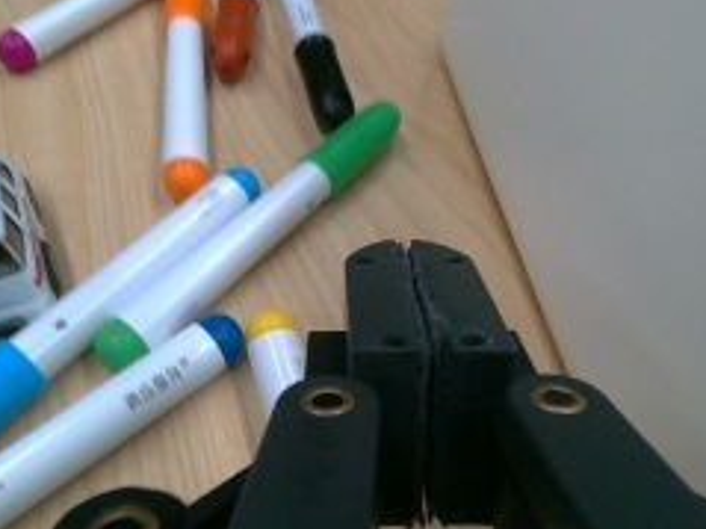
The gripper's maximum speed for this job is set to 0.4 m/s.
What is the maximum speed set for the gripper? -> The maximum speed is set to 0.4 m/s.
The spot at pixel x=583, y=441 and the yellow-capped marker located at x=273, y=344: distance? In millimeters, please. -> 116 millimeters
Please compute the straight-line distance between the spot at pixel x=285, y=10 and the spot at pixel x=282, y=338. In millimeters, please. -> 165 millimeters
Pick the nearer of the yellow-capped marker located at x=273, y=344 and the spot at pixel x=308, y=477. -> The spot at pixel x=308, y=477
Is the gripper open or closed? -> The gripper is closed, with its two fingers pressed together.
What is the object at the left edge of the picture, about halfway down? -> It looks like part of a small toy vehicle with windows.
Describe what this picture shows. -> A black gripper reaches over a light wooden surface scattered with white-bodied markers in several colours, with part of a toy vehicle at the left and a plain pale surface at the right.
